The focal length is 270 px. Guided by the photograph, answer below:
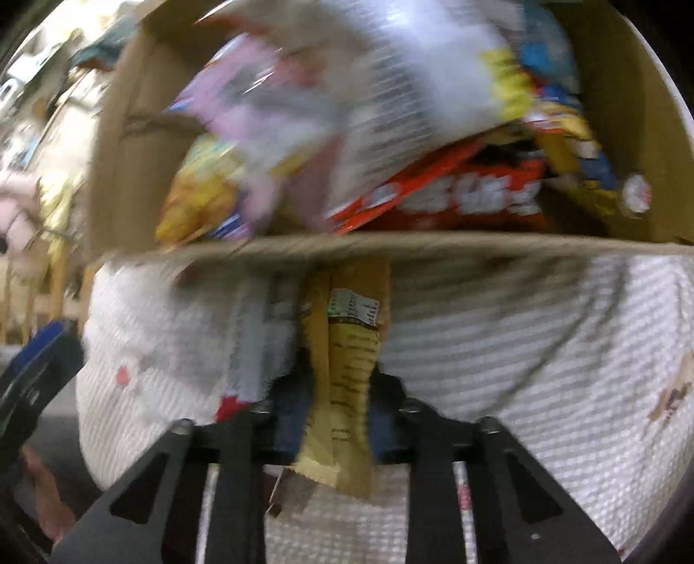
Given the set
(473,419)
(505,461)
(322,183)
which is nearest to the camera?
(505,461)

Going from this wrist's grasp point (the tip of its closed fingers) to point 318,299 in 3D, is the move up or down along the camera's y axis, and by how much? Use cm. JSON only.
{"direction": "up", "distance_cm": 3.2}

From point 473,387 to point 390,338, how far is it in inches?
1.81

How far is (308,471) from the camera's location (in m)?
0.09

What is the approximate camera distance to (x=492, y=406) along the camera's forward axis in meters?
0.10

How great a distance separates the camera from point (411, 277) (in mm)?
124

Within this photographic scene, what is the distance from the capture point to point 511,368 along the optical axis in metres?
0.10

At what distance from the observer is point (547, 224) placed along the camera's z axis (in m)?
0.09

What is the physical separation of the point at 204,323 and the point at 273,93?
0.14 metres

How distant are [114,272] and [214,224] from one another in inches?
6.89

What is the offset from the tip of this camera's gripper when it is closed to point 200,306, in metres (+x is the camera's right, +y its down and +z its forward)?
(-0.089, -0.025, 0.027)

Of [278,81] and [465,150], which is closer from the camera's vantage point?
[465,150]

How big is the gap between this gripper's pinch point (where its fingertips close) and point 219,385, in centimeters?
8.3

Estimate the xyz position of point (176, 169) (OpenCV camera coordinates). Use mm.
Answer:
(-112, -83, 149)

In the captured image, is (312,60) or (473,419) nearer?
(312,60)

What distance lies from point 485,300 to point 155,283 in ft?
0.71

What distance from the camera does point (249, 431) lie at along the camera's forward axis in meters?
0.07

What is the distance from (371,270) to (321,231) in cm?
2.7

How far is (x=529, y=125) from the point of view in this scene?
65 mm

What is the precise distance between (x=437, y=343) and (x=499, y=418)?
49mm

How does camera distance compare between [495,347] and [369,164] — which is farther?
[495,347]

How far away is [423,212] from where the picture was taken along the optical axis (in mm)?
101

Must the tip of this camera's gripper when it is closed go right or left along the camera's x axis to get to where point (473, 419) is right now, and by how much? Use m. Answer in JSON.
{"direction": "right", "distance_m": 0.062}

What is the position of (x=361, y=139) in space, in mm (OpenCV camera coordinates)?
(7, -41, 65)

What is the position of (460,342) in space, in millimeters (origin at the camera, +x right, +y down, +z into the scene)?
(56, 24, 109)

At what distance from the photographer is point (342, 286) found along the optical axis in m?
0.11

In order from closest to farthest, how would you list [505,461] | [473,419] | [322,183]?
[505,461]
[322,183]
[473,419]
